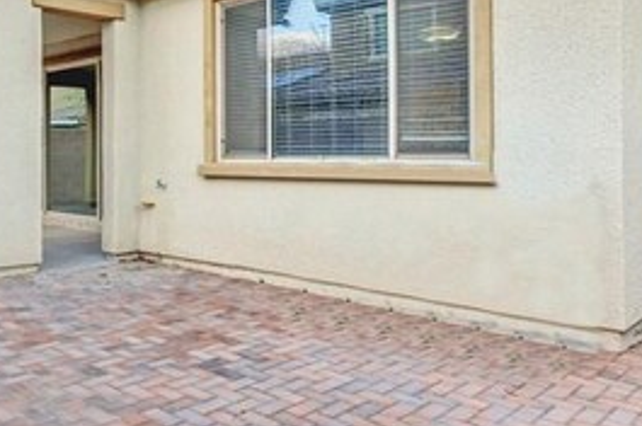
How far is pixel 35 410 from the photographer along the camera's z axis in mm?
4709

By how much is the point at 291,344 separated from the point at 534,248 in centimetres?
246

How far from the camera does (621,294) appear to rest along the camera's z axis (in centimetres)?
673

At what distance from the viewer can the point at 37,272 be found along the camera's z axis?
924 cm

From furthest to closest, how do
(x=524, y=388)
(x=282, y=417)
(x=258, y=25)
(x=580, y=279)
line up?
(x=258, y=25) > (x=580, y=279) > (x=524, y=388) > (x=282, y=417)

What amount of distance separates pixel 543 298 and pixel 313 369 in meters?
2.42

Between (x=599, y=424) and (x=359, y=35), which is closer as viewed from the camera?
(x=599, y=424)

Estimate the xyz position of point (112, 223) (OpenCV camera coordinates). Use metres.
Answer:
(-3.24, 0.17, 10.39)

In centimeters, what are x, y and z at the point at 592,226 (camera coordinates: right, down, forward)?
(234, 8, 674)

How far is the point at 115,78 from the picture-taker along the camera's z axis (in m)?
10.0

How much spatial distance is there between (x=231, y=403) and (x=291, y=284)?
12.6 ft

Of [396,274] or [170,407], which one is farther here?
[396,274]

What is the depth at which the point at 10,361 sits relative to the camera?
568 centimetres

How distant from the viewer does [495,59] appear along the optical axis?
700cm

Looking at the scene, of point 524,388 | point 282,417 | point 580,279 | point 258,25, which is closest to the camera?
point 282,417

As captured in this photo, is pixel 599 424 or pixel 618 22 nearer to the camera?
pixel 599 424

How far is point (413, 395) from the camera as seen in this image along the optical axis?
5462mm

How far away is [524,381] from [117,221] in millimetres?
6518

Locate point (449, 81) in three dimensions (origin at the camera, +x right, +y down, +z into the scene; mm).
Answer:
(1277, -1388, 7416)

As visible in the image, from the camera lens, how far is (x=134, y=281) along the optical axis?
8964mm

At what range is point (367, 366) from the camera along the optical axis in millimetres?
6072

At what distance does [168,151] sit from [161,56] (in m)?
1.45

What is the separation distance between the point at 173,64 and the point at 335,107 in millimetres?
3013
